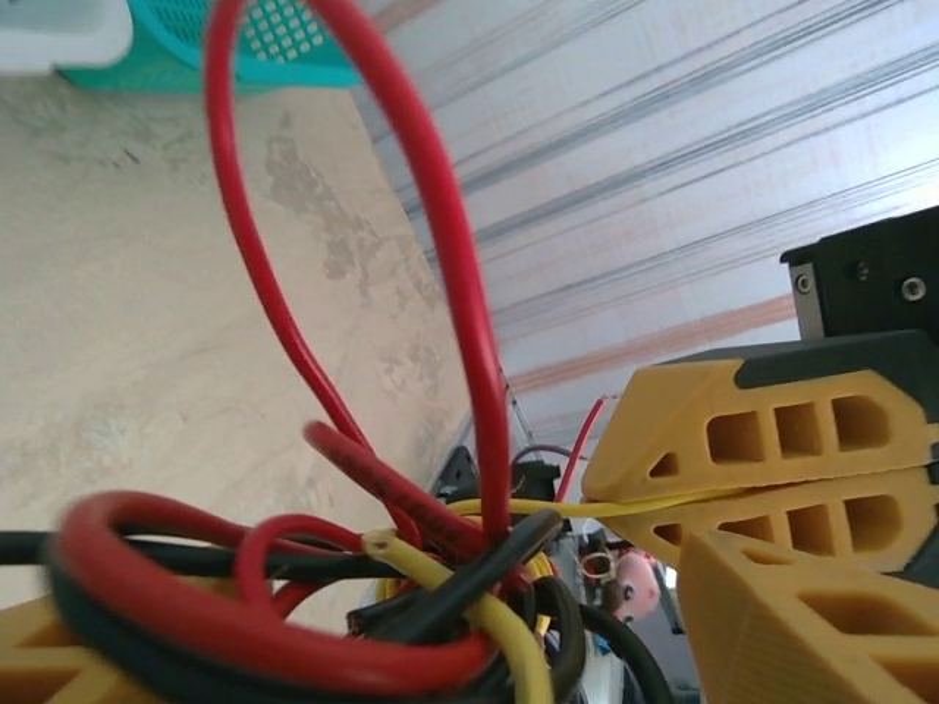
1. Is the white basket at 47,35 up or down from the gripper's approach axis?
Up.
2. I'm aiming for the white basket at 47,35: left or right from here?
Left.
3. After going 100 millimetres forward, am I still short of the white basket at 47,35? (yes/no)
Yes.
